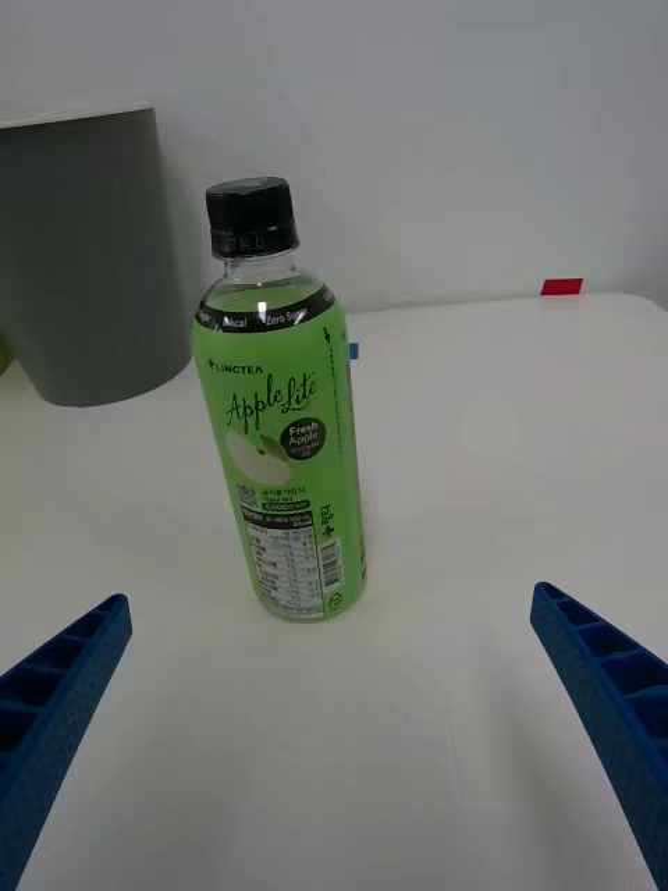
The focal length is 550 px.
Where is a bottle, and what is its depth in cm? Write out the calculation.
Pixel: (281, 418)
Edge pixels: (208, 415), (350, 386)
Apparent size = √((350 - 208)² + (415 - 386)²) = 145 px
Physical size ≈ 5.8 cm
Distance from the camera = focal length × physical size / apparent size = 550 × 5.8 / 145 = 22.0 cm
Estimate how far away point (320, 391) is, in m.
0.206
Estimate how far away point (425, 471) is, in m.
0.376
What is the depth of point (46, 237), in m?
0.405
